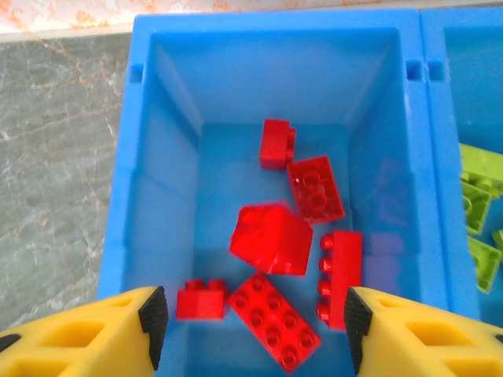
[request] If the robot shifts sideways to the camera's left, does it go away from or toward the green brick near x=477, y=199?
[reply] away from
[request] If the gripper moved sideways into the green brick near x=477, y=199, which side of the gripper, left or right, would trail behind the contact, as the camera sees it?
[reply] left
